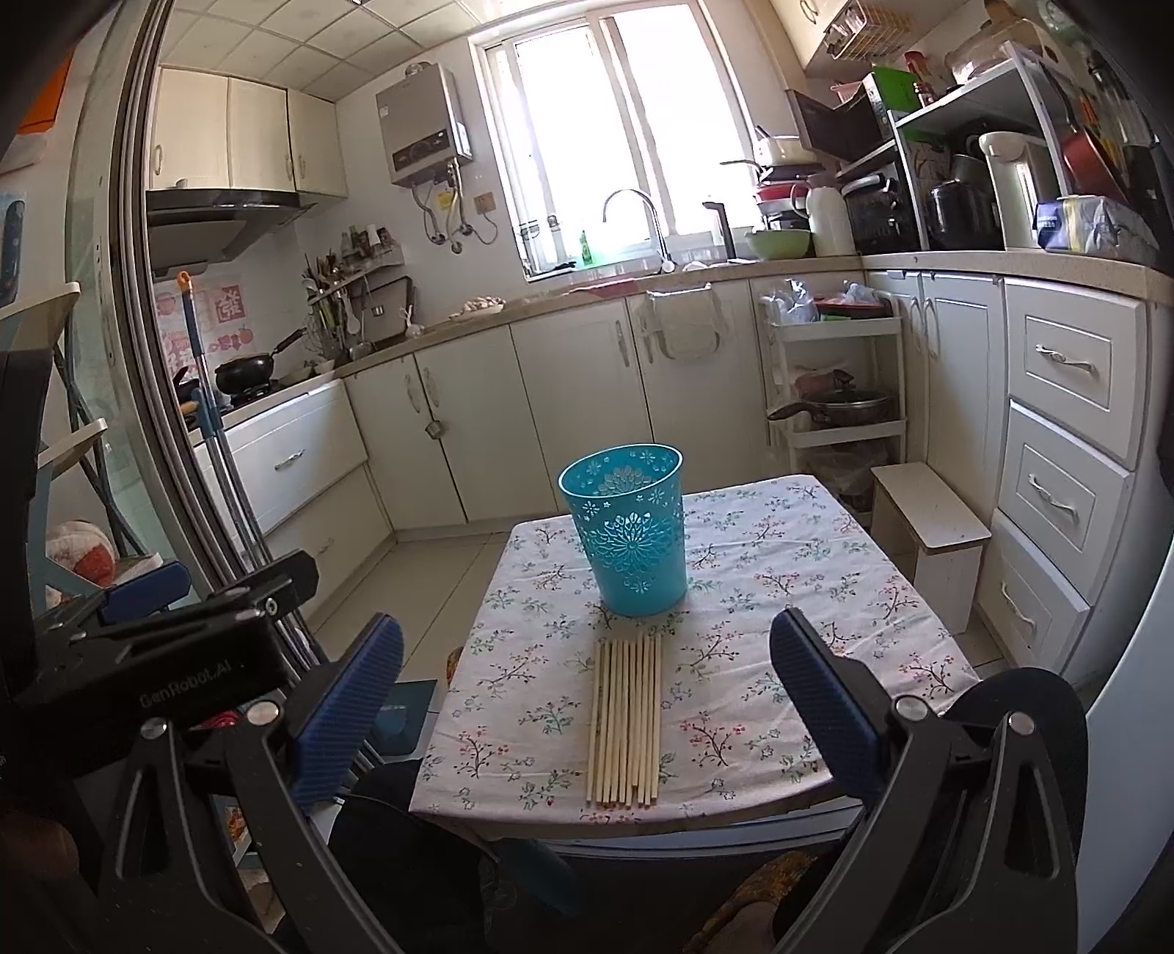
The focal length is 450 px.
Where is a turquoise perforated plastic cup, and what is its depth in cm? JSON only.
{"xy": [628, 535], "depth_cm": 43.0}
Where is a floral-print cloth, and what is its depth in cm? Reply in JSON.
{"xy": [771, 587], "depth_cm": 46.8}
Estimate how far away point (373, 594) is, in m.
1.464
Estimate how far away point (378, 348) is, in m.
1.771
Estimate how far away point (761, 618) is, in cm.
42.7
